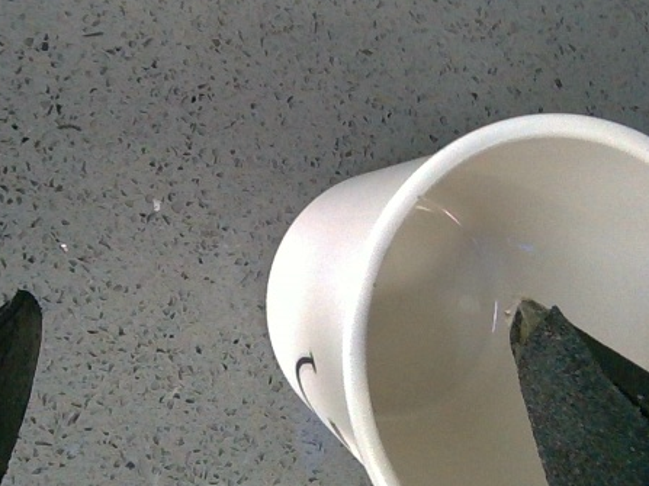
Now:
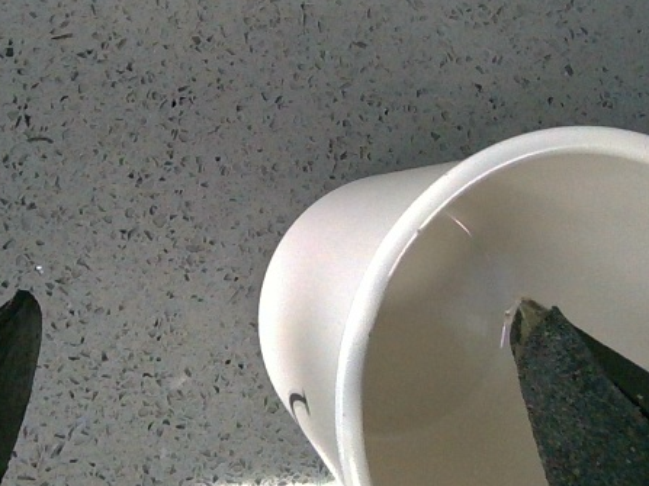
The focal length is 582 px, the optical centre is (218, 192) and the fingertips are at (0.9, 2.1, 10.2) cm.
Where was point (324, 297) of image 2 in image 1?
[328, 272]
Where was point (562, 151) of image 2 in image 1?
[545, 135]
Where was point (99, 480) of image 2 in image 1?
[111, 449]
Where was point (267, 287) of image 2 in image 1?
[275, 272]
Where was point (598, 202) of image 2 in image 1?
[580, 190]
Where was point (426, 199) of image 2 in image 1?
[419, 175]
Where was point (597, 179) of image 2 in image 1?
[580, 168]
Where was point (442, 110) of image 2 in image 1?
[440, 115]
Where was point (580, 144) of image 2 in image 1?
[561, 129]
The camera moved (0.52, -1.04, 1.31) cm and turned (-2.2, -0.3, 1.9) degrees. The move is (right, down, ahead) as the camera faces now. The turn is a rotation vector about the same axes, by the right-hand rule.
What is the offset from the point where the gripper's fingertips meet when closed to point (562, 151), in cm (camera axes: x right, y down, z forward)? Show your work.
In image 1: (545, 135)
Lens distortion: small
With the camera's turn undone = (545, 135) rotated by (2.2, 0.3, -1.9) degrees = (548, 101)
Parallax in y = 101 − 151 = -50 px
Pixels from centre = 101 − 192 = -91 px
Depth = (focal length × move down − pixels from centre × move ahead) / parallax = (582 × (-1.04) − (-91) × 1.31) / (-50) = (-605.28 − (-119.21)) / (-50) = -486.07 / (-50) = 9.7 cm
Right of the camera = (x − centre x) × depth / focal length = (562 − 218) × 9.7 / 582 = 5.7 cm
Down from the camera = (y − centre y) × depth / focal length = (151 − 192) × 9.7 / 582 = -0.7 cm
From the fingertips = (right, down, depth) − fingertips = (5.7, -0.7, 9.7) − (0.9, 2.1, 10.2) = (4.8, -2.8, -0.5) cm
Between the fingers? no
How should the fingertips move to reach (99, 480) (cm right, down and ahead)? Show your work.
In image 1: (111, 449)
Lens distortion: small
With the camera's turn undone = (111, 449) rotated by (2.2, 0.3, -1.9) degrees = (124, 426)
Parallax in y = 426 − 480 = -54 px
Pixels from centre = 426 − 192 = 234 px
Depth = (focal length × move down − pixels from centre × move ahead) / parallax = (582 × (-1.04) − 234 × 1.31) / (-54) = (-605.28 − 306.54) / (-54) = -911.82 / (-54) = 16.9 cm
Right of the camera = (x − centre x) × depth / focal length = (99 − 218) × 16.9 / 582 = -3.5 cm
Down from the camera = (y − centre y) × depth / focal length = (480 − 192) × 16.9 / 582 = 8.4 cm
From the fingertips = (right, down, depth) − fingertips = (-3.5, 8.4, 16.9) − (0.9, 2.1, 10.2) = (-4.4, 6.3, 6.7) cm
Between the fingers? no
